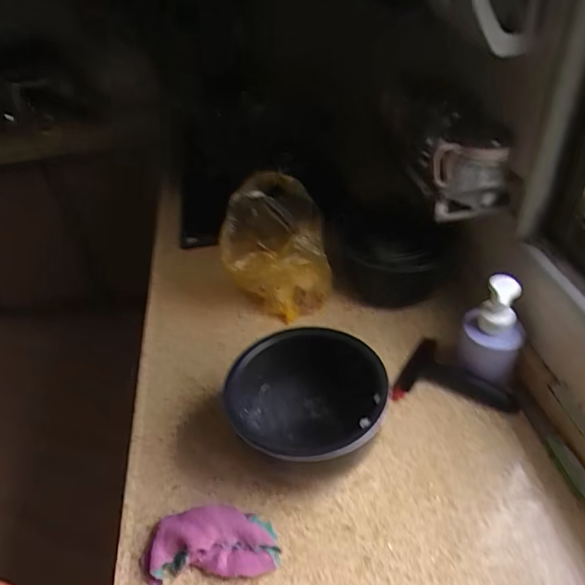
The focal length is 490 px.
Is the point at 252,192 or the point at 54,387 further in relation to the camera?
the point at 54,387

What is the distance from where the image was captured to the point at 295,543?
23.29 inches

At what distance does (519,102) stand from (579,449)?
1.483 feet

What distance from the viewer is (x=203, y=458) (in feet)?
2.225

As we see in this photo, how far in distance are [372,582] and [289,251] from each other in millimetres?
468

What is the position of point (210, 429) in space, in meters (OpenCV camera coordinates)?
(-0.117, 0.195, 0.707)

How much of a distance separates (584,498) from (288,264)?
496mm

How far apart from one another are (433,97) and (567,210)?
0.317m

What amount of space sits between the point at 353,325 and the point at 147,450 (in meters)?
0.399

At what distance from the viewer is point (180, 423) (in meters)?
0.738

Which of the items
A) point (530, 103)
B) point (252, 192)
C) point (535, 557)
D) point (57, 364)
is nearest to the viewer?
point (535, 557)

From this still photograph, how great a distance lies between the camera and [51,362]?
202.7 cm

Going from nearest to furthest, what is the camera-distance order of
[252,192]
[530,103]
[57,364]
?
[530,103]
[252,192]
[57,364]

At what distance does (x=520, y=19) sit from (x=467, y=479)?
0.579m

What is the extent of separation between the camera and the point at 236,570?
559mm

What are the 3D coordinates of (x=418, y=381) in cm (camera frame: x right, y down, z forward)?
(19.1, 13.5, 74.9)

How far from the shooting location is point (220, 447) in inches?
26.85

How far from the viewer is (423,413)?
0.703 meters

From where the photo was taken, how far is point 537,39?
2.022ft

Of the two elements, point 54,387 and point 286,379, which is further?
point 54,387

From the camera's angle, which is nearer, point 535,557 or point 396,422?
point 535,557

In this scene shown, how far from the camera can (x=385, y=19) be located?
0.735 m

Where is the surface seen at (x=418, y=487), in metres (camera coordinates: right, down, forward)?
(0.159, 0.246, 0.624)
